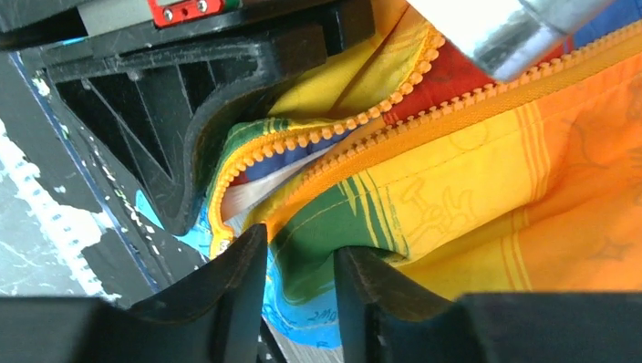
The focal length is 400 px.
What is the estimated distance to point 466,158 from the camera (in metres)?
0.121

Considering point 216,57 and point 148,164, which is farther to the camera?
point 148,164

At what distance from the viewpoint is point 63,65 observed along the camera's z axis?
0.125 metres

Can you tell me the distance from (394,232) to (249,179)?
49 millimetres

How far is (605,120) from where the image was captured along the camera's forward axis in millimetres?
128

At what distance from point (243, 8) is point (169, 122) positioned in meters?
0.066

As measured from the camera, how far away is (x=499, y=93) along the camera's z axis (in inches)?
4.56

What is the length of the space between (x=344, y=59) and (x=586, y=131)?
8.1 centimetres

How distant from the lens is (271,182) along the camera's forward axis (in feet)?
0.419

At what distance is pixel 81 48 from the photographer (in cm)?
12.0

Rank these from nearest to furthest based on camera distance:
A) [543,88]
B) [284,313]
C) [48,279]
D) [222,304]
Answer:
[222,304] → [543,88] → [284,313] → [48,279]

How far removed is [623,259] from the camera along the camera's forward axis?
115 mm

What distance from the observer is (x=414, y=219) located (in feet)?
0.402

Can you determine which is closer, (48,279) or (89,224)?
(89,224)

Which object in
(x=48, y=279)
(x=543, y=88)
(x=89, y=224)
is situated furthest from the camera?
(x=48, y=279)

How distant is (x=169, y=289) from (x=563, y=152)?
0.122 meters

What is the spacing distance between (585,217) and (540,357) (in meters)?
0.110

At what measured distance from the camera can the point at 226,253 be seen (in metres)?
0.109

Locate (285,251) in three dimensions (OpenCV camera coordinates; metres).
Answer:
(-0.012, 0.024, 0.133)

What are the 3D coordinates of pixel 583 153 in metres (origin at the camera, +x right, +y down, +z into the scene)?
(0.085, -0.009, 0.130)

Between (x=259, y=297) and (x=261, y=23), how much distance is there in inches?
2.70

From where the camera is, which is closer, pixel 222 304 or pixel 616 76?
pixel 222 304

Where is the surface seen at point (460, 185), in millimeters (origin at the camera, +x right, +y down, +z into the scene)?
(42, 1, 122)
